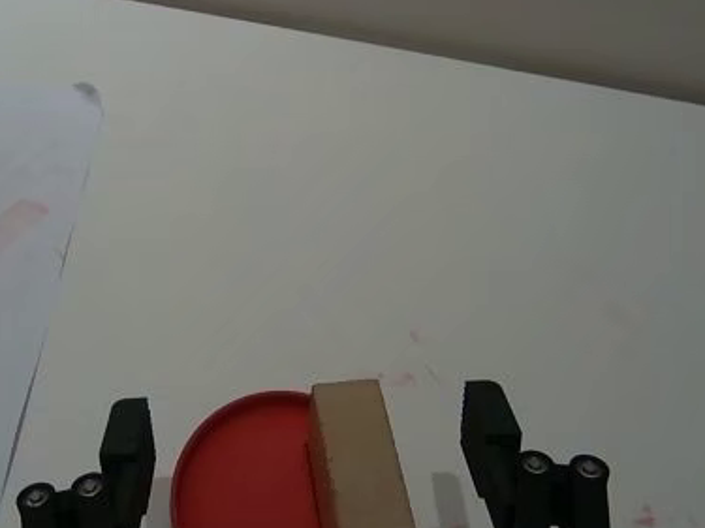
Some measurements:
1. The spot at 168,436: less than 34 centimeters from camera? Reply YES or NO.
YES
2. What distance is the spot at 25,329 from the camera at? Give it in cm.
23.4 centimeters
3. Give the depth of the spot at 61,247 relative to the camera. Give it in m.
0.255 meters
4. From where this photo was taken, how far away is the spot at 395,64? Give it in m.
0.333 meters
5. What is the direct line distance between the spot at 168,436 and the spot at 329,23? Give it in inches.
8.4 inches
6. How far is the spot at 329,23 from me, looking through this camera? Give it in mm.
345 millimeters
